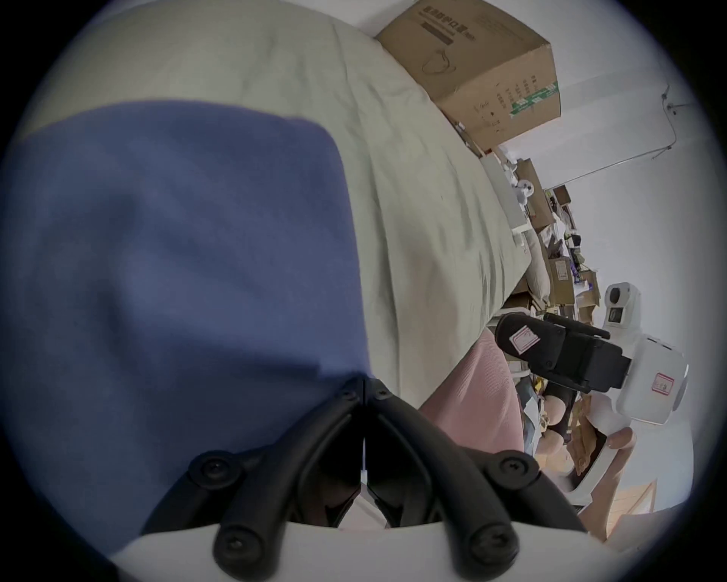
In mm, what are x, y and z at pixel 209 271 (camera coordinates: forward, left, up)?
(81, 69, 9)

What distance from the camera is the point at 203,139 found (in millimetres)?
81

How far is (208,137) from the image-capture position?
0.083m

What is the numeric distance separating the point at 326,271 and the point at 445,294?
12.8 cm

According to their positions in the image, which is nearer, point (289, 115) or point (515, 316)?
point (289, 115)

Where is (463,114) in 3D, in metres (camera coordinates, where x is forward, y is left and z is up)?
(0.544, -0.355, 0.632)

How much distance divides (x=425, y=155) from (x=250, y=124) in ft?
0.795

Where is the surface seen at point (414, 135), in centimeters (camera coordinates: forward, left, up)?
(26.1, -7.6, 23.4)

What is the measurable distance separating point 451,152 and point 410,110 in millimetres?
121

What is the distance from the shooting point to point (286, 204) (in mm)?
114

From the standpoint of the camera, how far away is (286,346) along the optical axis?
99 mm

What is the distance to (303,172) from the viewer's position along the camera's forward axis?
0.411 feet

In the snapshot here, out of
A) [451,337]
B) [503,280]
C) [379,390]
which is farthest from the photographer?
[503,280]

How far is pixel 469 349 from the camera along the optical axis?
233mm

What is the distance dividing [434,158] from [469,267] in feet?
0.584

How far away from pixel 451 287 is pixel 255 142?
0.212 m

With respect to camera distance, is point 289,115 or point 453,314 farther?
point 453,314

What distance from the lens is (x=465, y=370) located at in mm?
216

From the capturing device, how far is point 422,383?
6.17 inches

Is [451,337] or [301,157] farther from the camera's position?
[451,337]

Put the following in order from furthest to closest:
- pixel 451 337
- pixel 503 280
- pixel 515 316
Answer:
pixel 503 280, pixel 451 337, pixel 515 316

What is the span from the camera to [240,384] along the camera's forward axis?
0.264 ft

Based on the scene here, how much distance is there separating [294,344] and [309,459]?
59mm
